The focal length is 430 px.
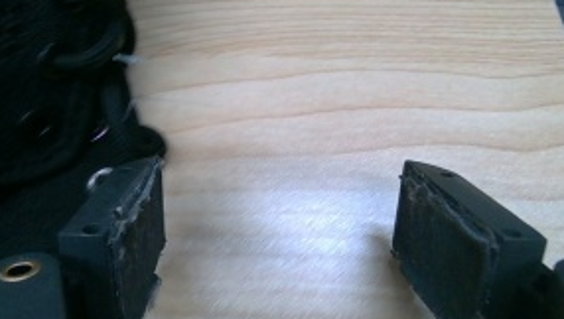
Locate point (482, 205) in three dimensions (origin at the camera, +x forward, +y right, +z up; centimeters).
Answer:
(7.6, 3.4, -0.8)

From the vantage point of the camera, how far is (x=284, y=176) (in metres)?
0.127

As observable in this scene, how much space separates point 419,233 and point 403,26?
0.315 feet

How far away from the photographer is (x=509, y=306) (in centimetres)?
6.9

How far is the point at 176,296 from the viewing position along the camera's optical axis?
0.107 meters

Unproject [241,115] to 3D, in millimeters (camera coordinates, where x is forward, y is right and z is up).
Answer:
(138, -13, 14)

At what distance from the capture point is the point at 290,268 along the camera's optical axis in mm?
112

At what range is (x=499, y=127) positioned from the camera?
137 millimetres

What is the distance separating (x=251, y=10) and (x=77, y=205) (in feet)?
0.312

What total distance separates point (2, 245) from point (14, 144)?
0.027 m

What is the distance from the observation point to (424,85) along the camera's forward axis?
14.5 cm

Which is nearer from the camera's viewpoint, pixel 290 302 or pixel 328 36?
pixel 290 302

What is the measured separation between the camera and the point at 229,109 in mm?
139

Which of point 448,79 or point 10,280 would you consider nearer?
point 10,280

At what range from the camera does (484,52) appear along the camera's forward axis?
15.3cm

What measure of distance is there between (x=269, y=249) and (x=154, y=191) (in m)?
0.040

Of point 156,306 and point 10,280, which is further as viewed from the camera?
point 156,306

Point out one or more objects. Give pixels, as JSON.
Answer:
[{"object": "laces", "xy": [85, 56]}]
